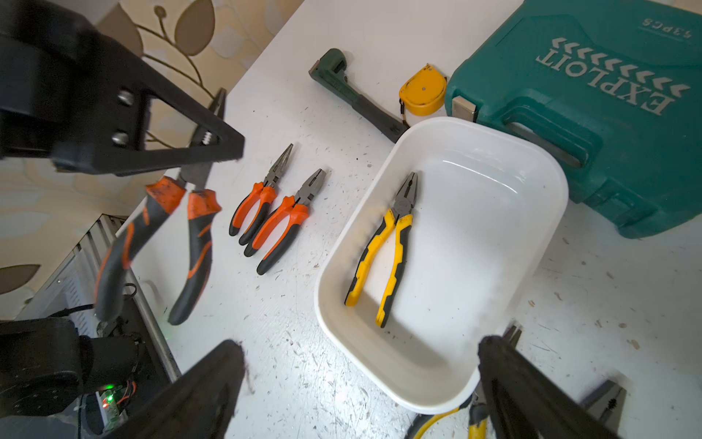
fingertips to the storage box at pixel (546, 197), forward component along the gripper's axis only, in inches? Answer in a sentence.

Measured along the approach axis, the fingertips are short of the storage box by 5.9 inches.

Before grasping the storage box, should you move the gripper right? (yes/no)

yes

